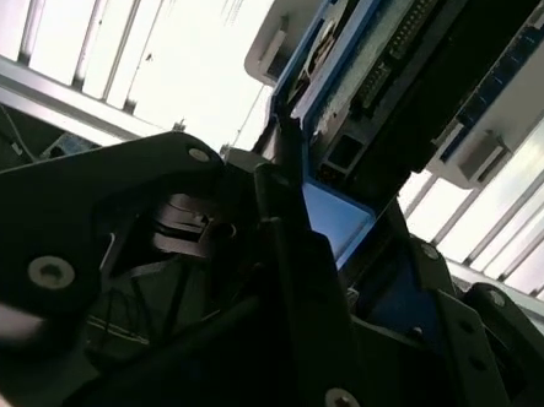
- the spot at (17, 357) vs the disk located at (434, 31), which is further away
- the disk located at (434, 31)
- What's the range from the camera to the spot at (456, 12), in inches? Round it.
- approx. 4 in
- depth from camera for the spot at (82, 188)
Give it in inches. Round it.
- approx. 3 in
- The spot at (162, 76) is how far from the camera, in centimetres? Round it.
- approx. 36 cm
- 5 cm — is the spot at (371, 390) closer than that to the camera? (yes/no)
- no
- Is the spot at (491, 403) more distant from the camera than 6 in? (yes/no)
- no
